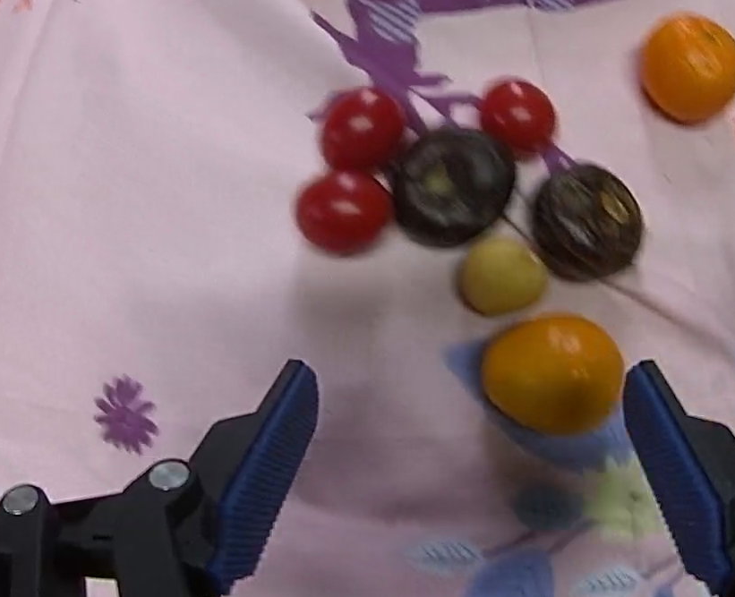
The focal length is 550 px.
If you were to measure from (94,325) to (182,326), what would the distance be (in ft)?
0.121

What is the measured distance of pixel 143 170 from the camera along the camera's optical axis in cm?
20.3

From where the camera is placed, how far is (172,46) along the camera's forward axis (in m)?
0.217

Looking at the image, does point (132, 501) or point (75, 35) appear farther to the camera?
point (75, 35)

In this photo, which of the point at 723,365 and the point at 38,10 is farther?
the point at 38,10

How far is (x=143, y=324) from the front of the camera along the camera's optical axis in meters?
0.189

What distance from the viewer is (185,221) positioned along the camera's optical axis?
0.649 feet

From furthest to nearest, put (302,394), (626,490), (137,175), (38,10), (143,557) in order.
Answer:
(38,10) → (137,175) → (626,490) → (302,394) → (143,557)

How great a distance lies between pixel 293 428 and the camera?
0.108 meters

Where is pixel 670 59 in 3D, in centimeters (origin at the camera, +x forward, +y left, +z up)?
(17.8, -11.8, 9.3)

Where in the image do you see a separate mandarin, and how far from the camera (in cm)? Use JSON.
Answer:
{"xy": [690, 66], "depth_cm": 17.2}

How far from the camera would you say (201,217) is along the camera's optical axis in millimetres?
198

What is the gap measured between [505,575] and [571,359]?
0.251 ft

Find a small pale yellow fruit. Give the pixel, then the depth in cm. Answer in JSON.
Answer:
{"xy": [502, 275], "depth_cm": 16.6}

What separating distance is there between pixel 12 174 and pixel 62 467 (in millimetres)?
125

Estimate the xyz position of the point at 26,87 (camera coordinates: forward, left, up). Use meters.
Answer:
(0.215, 0.170, 0.092)

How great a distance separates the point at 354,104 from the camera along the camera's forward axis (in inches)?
7.06

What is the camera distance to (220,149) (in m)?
0.204

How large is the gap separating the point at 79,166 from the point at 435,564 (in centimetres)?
20.1
